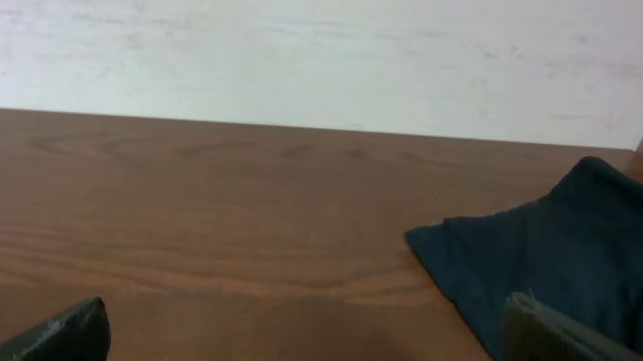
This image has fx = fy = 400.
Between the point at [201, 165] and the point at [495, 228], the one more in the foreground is the point at [495, 228].
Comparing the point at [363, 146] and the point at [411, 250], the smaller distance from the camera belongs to the point at [411, 250].
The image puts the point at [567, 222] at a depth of 0.40m.
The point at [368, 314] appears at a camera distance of 0.31m.
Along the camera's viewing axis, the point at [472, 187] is 0.50m out.
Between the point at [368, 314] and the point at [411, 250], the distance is 0.10m.
